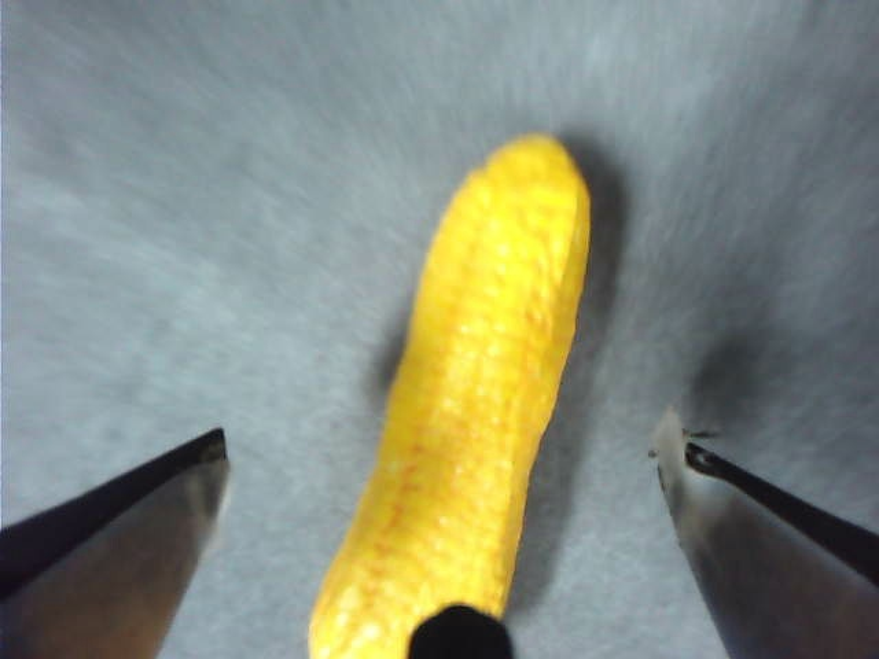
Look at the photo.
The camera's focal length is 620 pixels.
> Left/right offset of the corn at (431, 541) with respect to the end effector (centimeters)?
0.4 centimetres to the left
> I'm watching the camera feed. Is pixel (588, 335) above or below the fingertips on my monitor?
above
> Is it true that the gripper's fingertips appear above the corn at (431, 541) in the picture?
yes
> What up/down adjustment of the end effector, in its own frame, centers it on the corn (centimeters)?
1.1 centimetres down
